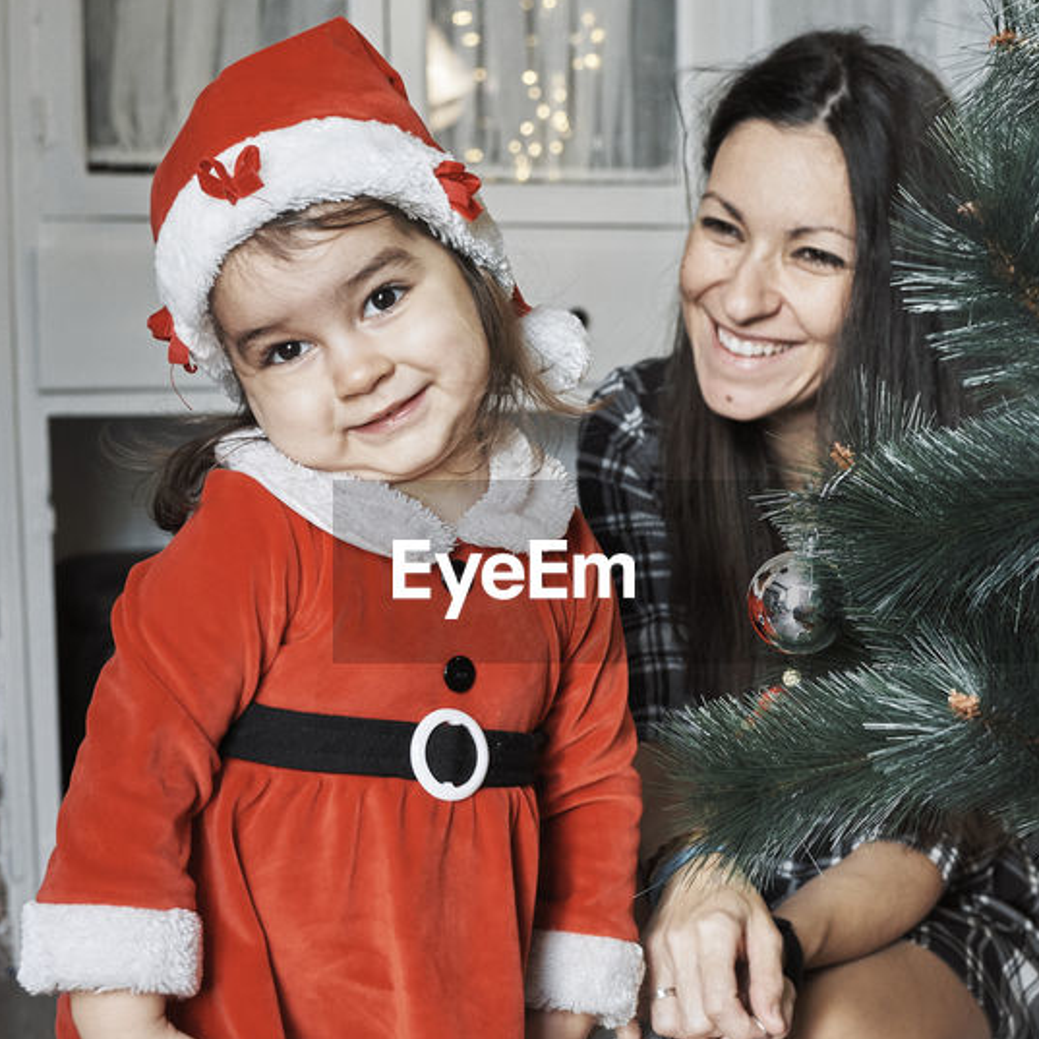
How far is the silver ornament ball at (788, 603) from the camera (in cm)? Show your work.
Endpoints: (793, 551), (793, 656)
True span ≈ 6.0 cm
Span in pixels = 656 − 551 = 105 px
Focal length ≈ 2010 px
Distance = focal length × true span ÷ span in pixels = 2010 × 6.0 ÷ 105 = 114.9 cm
